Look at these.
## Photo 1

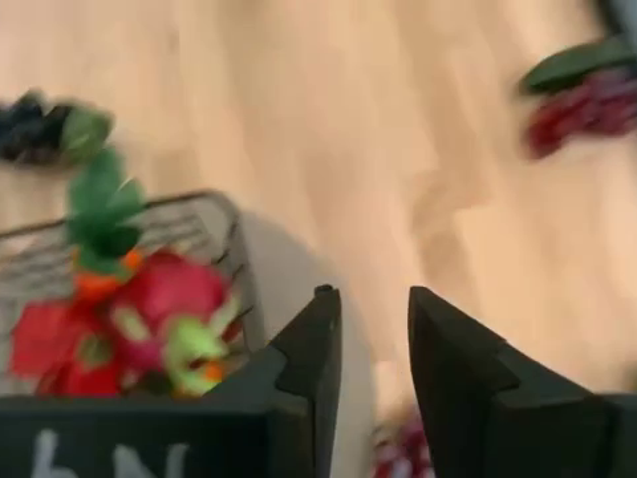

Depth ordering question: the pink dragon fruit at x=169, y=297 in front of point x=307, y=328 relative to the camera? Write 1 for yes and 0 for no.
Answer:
0
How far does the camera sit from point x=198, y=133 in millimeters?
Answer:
433
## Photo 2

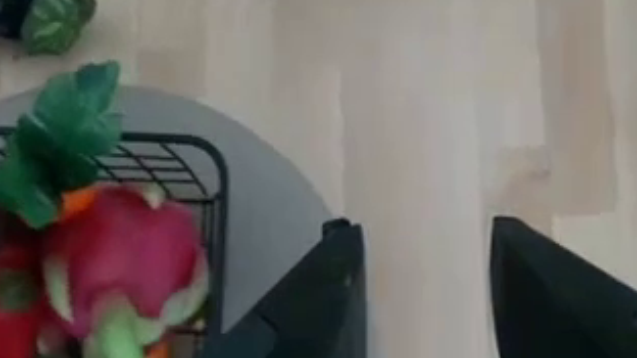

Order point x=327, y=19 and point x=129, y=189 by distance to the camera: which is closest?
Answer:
point x=129, y=189
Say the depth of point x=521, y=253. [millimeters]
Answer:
89
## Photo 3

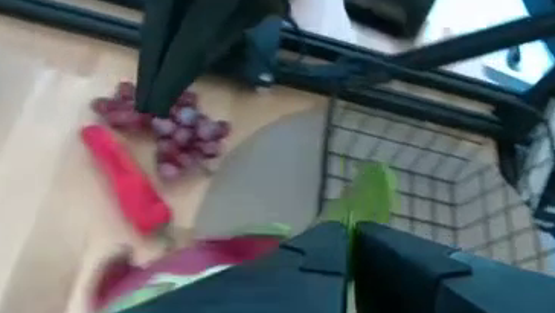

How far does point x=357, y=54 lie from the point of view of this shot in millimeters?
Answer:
615
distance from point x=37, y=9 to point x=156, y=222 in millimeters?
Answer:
290
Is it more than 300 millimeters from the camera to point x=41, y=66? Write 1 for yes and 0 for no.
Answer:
1
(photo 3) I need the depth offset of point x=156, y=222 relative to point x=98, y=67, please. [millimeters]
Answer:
-111
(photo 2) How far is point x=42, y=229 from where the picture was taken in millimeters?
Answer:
366
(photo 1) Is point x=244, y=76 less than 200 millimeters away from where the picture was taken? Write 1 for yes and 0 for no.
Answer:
0
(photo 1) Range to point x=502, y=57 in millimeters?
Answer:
474
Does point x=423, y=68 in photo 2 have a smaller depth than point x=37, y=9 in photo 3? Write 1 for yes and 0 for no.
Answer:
1
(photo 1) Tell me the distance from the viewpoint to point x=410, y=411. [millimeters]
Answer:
389
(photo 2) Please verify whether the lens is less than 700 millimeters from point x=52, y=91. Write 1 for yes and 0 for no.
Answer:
1
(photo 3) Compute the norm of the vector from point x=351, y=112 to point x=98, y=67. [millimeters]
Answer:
288
